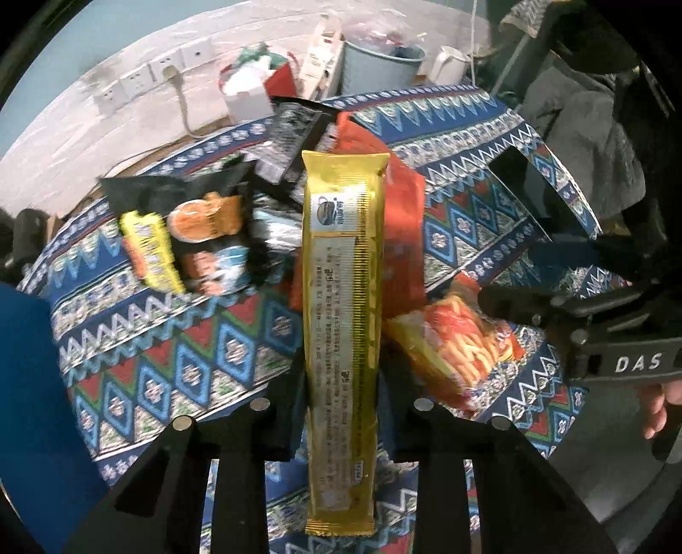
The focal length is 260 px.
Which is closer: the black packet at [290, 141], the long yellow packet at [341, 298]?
the long yellow packet
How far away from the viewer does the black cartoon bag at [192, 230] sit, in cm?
11.3 cm
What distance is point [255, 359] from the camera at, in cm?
16.0 cm
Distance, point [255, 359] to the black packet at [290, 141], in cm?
15.0 cm
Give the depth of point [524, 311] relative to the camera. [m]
0.099 m
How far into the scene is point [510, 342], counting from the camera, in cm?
14.3 cm
